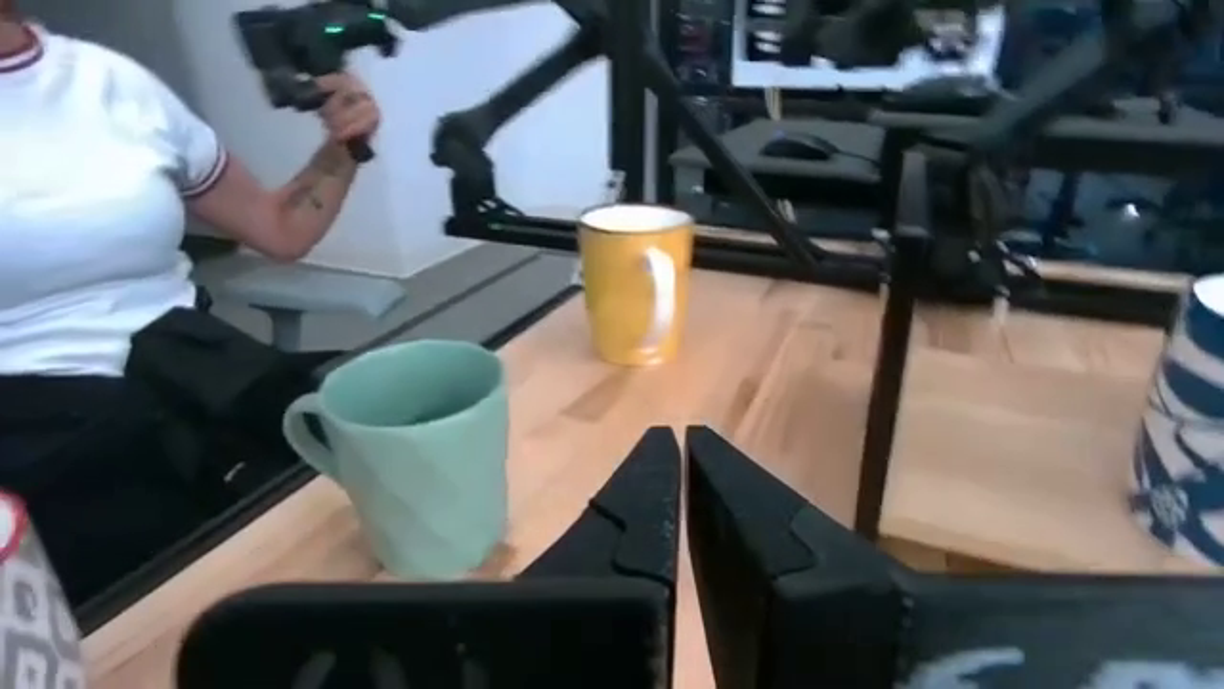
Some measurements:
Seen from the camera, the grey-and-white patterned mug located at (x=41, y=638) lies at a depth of 7.9 inches.
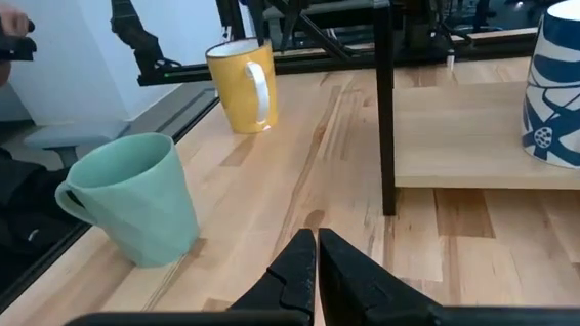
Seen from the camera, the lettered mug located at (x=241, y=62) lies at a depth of 16.7 inches.
